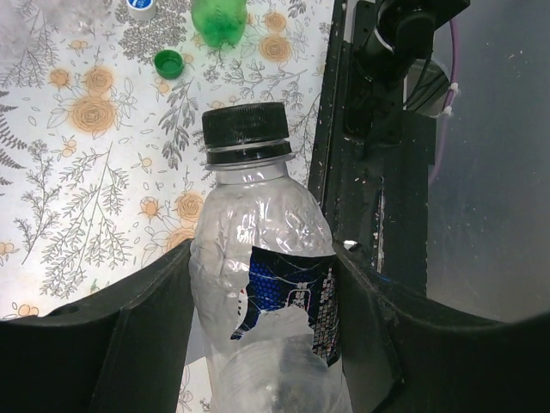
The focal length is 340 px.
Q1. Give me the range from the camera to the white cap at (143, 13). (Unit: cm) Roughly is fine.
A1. roughly 38 centimeters

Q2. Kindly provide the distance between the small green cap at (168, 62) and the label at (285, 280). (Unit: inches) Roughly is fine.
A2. roughly 14 inches

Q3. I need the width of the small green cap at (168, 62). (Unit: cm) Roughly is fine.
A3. roughly 3 centimeters

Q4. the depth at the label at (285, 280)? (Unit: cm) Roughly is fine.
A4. roughly 10 centimeters

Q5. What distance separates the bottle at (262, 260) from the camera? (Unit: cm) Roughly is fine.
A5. roughly 10 centimeters

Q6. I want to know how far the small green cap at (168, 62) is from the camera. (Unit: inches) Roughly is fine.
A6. roughly 15 inches

